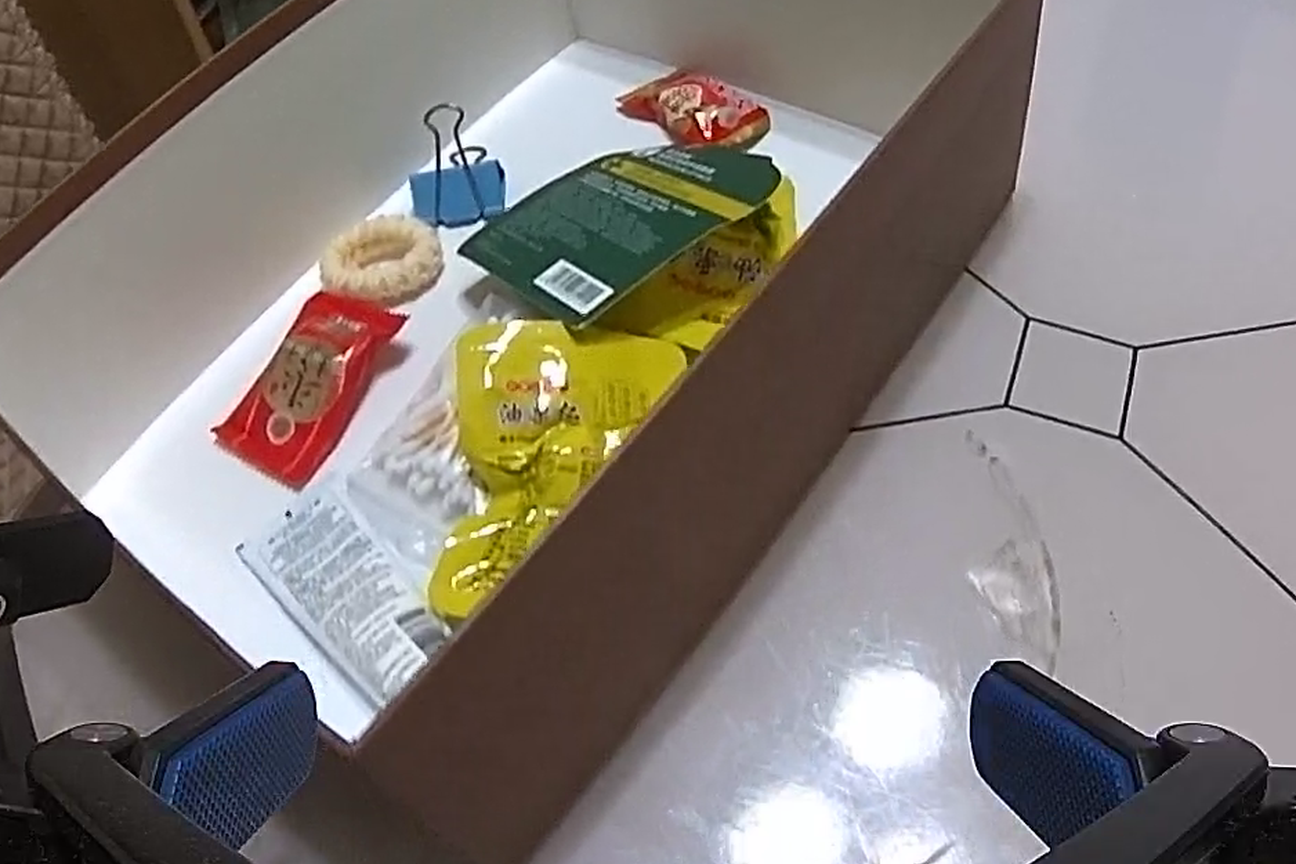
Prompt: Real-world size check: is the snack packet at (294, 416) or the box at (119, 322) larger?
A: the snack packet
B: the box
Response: B

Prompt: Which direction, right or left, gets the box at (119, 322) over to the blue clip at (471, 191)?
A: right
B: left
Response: A

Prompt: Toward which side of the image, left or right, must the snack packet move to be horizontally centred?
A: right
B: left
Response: A

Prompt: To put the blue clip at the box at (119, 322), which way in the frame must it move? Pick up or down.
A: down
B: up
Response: A

